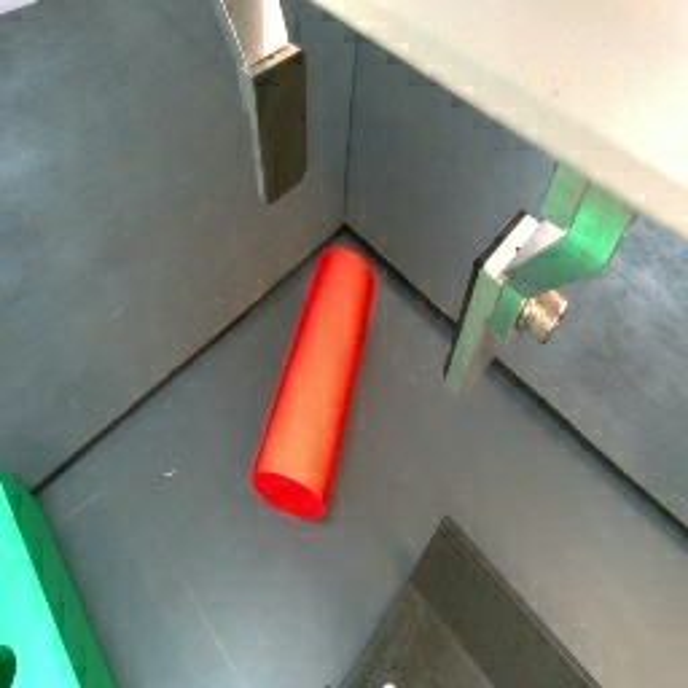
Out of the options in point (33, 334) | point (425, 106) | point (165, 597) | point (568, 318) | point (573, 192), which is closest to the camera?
point (573, 192)

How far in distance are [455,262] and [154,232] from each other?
24.1cm

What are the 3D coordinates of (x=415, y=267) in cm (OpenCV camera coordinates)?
(7.0, -5.3, 37.2)

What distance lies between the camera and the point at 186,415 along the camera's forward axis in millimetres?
321

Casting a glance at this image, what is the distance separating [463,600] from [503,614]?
0.073 ft

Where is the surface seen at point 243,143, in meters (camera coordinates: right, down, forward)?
(-0.077, -0.127, 0.351)

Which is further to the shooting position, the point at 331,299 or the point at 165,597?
the point at 331,299

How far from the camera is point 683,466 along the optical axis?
276mm

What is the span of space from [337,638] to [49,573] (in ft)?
0.552

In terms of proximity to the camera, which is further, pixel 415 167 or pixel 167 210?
pixel 415 167

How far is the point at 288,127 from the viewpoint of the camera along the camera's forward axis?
0.161m

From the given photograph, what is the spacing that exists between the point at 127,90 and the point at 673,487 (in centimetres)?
43.3

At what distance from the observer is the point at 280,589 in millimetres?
264

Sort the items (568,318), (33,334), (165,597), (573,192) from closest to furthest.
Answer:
1. (573,192)
2. (165,597)
3. (33,334)
4. (568,318)

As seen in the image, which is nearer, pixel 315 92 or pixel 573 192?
pixel 573 192

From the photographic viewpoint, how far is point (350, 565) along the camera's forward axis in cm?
27.1

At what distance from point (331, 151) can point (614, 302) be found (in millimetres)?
252

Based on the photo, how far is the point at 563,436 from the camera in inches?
12.40

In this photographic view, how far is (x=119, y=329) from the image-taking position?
1.012 ft

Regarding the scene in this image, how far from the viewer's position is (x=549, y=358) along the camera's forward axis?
31.6cm

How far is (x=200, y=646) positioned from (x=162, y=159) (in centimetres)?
25.6

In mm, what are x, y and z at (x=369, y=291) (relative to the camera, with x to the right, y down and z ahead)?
(27, -33, 337)

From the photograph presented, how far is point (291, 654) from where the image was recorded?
9.75 inches
